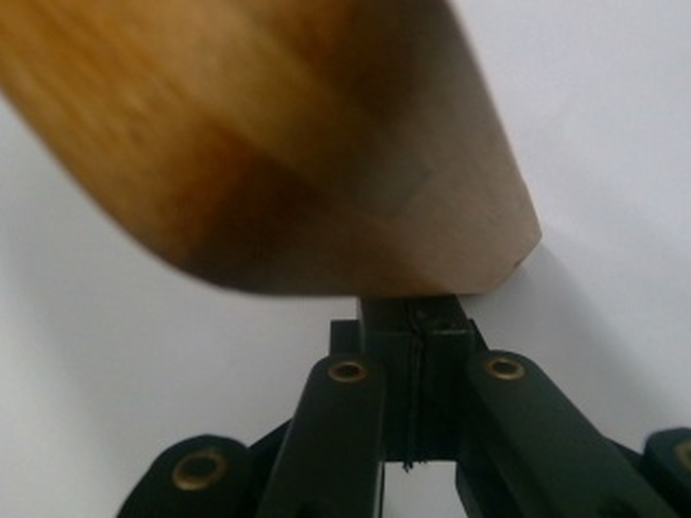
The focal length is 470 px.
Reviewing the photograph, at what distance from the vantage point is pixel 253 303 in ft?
0.463

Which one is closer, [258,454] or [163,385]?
[258,454]

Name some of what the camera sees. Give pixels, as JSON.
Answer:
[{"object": "blurred block", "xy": [255, 139]}]

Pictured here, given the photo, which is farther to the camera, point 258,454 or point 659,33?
point 659,33

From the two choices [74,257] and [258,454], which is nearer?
[258,454]

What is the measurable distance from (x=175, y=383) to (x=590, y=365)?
0.377 ft

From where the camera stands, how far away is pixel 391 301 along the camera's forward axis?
0.087 m

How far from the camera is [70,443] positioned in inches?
5.18

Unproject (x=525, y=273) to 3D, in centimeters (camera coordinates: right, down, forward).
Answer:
(5.2, 0.4, 13.5)

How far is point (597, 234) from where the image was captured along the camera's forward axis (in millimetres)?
137

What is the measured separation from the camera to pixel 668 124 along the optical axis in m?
0.148

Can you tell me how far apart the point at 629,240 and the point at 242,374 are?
0.119 metres

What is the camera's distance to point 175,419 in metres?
0.131

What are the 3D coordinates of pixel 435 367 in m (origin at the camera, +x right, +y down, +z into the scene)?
(0.015, 0.018, 0.076)

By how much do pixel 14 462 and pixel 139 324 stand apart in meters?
0.049

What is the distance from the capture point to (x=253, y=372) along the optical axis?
0.133 meters

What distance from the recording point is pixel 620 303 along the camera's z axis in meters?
0.129

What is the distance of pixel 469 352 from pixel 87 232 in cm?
13.4
